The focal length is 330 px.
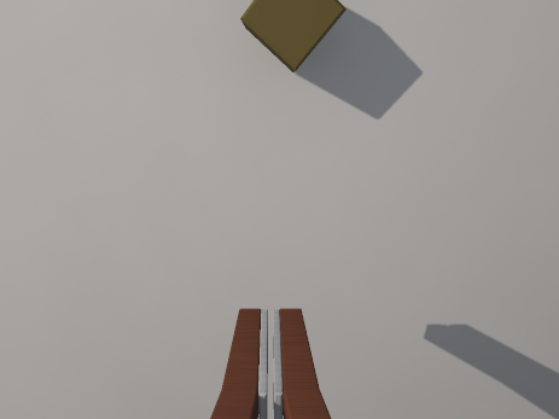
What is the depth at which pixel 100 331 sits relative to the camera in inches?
7.59

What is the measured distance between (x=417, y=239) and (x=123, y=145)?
5.96 inches

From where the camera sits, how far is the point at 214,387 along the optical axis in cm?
20.9

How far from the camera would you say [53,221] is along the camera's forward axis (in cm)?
16.8

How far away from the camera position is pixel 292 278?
181mm

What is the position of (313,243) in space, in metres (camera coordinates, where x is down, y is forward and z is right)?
(0.017, 0.174, 0.017)

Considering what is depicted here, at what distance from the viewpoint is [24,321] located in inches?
7.48

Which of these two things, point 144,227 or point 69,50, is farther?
point 144,227

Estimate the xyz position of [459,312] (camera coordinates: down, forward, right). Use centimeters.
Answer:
(5.7, 19.0, 10.0)

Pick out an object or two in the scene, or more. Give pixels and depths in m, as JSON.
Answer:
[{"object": "cube", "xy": [292, 15], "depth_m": 0.113}]

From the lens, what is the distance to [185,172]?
0.159 metres

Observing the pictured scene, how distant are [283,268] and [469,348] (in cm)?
12.1

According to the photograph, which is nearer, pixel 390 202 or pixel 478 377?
pixel 390 202

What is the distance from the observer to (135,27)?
0.137 meters

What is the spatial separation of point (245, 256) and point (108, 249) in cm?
7.2

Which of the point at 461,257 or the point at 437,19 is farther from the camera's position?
the point at 461,257

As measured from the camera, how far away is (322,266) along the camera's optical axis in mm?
179

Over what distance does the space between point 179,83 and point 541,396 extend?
0.276 metres
